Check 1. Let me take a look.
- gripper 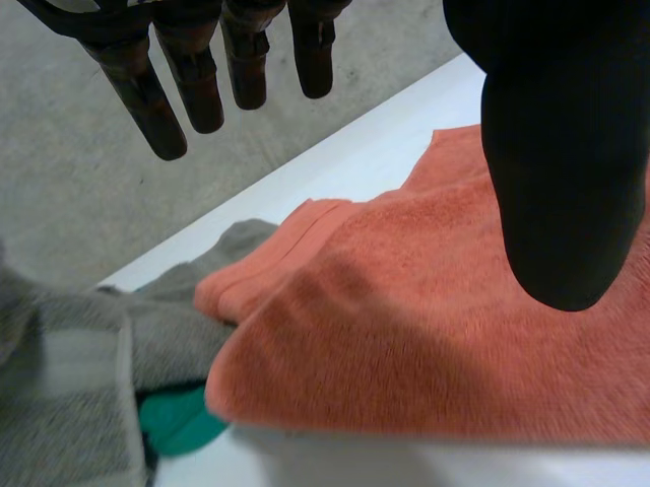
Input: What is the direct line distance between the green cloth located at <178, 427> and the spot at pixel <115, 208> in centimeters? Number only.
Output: 49.7
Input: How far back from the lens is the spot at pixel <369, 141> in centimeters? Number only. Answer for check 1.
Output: 60.6
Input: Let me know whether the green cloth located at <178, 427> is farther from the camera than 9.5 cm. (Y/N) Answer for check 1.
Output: Y.
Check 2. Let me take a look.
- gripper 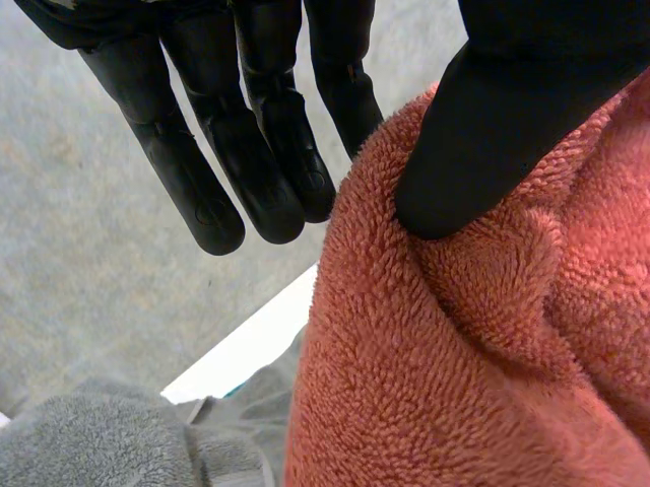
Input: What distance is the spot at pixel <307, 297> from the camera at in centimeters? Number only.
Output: 68.6
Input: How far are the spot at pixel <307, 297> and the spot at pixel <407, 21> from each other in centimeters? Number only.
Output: 59.5
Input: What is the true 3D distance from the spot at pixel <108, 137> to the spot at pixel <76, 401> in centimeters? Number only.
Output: 47.7
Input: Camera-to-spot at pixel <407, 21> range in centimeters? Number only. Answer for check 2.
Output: 80.8
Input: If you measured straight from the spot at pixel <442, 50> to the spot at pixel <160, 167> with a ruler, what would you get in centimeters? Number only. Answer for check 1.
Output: 60.4
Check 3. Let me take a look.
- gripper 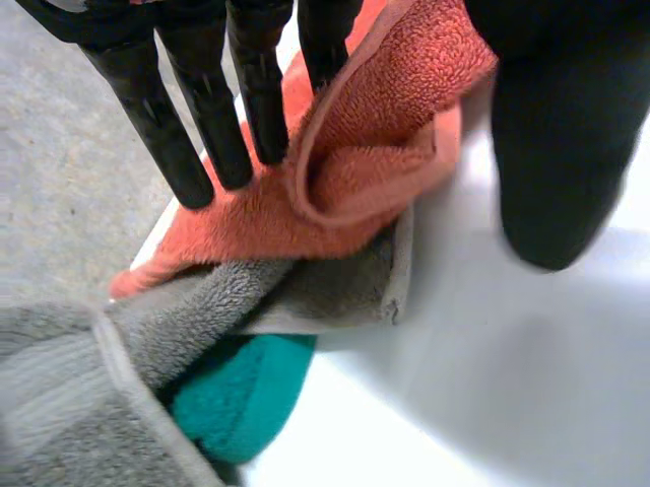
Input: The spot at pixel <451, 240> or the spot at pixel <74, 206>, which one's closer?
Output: spot at pixel <451, 240>
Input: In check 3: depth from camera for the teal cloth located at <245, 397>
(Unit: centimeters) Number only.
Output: 15.3
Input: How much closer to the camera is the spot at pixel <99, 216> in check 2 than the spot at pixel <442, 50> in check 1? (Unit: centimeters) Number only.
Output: 18.8
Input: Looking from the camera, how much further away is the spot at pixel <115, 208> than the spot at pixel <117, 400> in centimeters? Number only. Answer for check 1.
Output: 40.7
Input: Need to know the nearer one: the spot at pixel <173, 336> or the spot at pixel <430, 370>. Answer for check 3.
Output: spot at pixel <430, 370>
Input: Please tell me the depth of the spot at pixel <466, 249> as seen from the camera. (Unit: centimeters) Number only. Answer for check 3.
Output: 14.1
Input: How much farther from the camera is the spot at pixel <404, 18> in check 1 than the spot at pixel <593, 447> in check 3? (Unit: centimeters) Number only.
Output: 67.1
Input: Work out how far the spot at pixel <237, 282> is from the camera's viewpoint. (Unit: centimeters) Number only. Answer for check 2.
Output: 73.6
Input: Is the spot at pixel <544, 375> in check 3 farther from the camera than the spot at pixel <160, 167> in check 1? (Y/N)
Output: N.
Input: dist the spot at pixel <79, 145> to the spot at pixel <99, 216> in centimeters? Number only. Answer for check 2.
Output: 11.1
